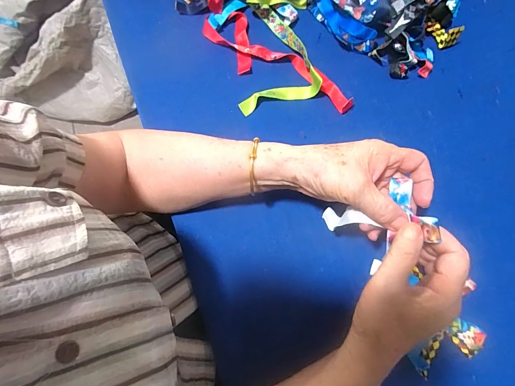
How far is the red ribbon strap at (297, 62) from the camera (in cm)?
41.6
